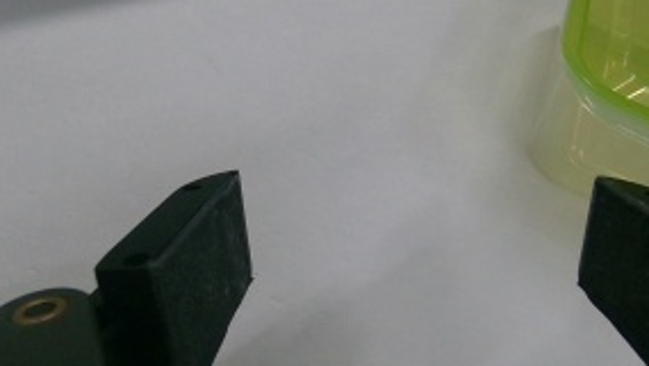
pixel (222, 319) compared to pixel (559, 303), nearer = pixel (222, 319)
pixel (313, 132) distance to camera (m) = 0.181
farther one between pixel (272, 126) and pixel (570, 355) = pixel (272, 126)
